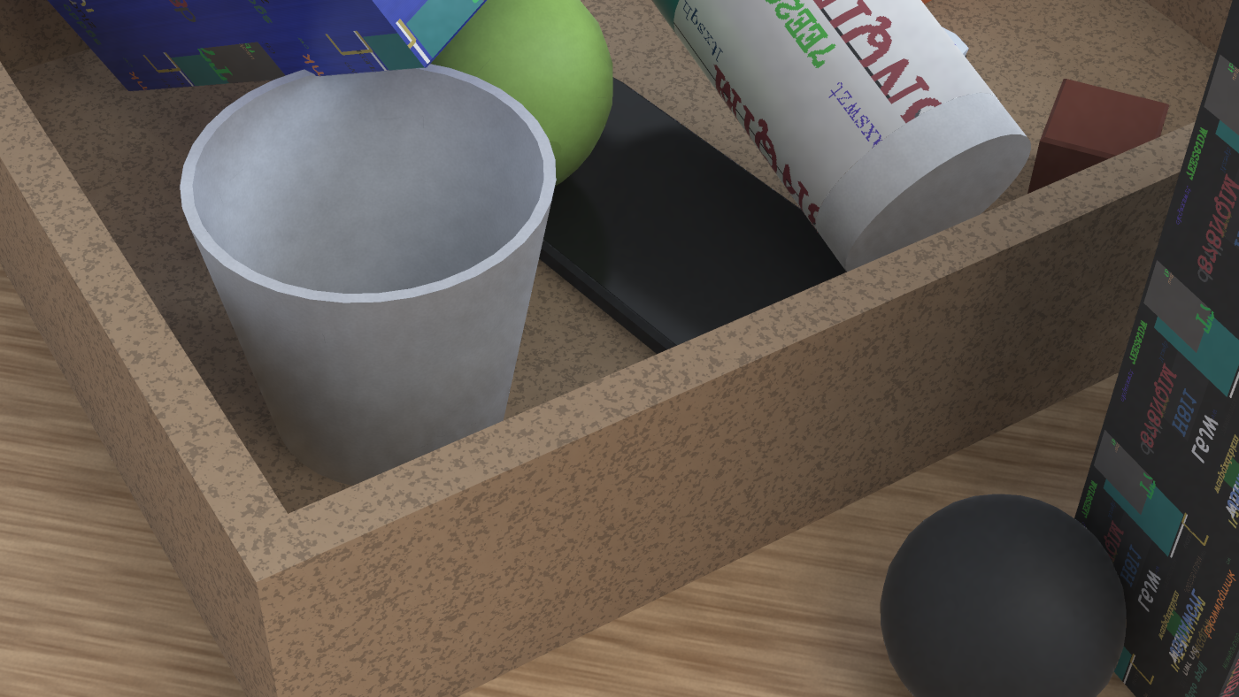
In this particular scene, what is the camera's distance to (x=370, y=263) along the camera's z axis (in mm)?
531

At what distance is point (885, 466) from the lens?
0.504m

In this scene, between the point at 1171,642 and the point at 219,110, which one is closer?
the point at 1171,642

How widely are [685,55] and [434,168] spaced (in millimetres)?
154

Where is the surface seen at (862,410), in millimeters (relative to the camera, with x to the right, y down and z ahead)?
(61, 16, 479)

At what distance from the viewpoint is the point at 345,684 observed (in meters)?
0.432

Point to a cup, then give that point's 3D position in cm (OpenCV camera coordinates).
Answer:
(372, 225), at (-6.8, -3.4, 52.4)

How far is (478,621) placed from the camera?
44.5 cm

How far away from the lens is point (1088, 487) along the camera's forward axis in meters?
0.452

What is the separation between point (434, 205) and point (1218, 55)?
0.228 metres

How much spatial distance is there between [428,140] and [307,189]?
35mm

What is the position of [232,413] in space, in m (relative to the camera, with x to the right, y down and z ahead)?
(-0.106, 0.018, 0.520)

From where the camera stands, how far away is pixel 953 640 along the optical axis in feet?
1.389

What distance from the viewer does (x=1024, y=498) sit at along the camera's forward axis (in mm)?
443

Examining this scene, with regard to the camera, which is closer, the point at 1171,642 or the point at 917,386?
the point at 1171,642

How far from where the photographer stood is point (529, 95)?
0.523 meters

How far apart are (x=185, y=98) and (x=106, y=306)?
0.607ft

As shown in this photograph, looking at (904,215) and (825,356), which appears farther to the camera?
(904,215)
